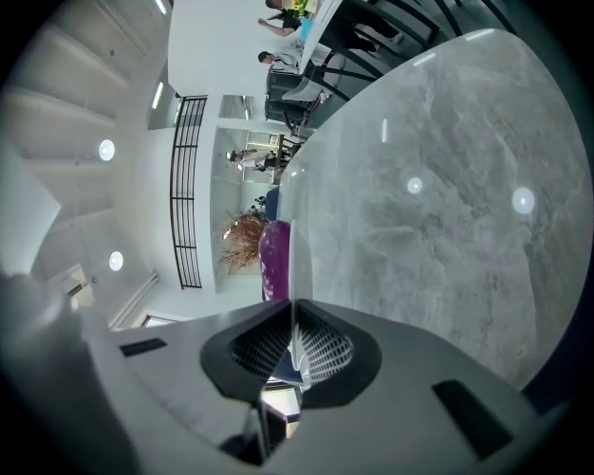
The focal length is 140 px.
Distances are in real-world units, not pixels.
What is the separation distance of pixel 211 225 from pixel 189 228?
726mm

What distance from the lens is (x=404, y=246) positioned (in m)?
0.11

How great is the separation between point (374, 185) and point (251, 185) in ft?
27.11

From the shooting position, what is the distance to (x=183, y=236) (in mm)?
3702

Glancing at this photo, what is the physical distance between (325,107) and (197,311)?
5770mm

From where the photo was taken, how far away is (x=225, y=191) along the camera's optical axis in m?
4.86

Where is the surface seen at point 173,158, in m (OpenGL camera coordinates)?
(-3.431, 2.145, -2.915)

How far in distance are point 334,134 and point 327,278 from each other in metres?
0.27

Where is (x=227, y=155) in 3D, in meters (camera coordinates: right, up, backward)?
(-2.401, 2.816, -4.220)

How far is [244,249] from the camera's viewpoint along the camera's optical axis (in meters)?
0.45

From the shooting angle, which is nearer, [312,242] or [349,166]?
[349,166]

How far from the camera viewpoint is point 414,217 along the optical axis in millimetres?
99

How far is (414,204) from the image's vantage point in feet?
0.32

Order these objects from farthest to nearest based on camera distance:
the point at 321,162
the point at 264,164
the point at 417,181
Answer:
the point at 264,164, the point at 321,162, the point at 417,181

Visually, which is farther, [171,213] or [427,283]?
[171,213]

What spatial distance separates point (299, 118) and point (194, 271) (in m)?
5.25

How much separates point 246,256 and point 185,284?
5454 mm

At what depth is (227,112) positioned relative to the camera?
321.6 centimetres

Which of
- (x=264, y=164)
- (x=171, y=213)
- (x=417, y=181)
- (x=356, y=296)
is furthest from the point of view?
(x=171, y=213)

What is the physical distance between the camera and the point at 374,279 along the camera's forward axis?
0.463ft

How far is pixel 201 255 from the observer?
3880 mm

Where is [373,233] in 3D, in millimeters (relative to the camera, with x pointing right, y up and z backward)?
(84, 4, -146)

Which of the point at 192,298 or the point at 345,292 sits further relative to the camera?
the point at 192,298
